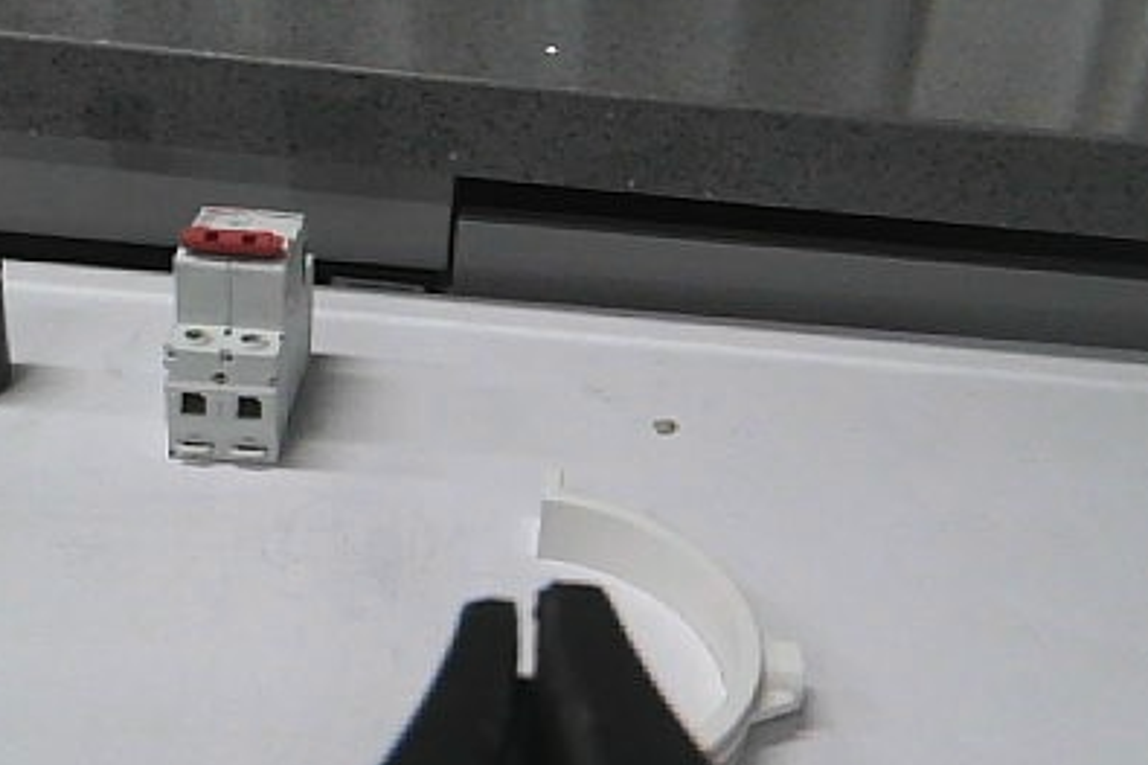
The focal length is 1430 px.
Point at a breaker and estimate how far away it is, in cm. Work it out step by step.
Location: (239, 266)
Opposite edges: (232, 460), (243, 210)
Apparent size = √((243 - 232)² + (460 - 210)²) = 250 px
True size ≈ 8.2 cm
Distance from the camera = focal length × true size / apparent size = 1430 × 8.2 / 250 = 46.9 cm
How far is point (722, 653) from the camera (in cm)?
39.4
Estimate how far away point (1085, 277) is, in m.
0.586
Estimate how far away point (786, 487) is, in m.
0.485
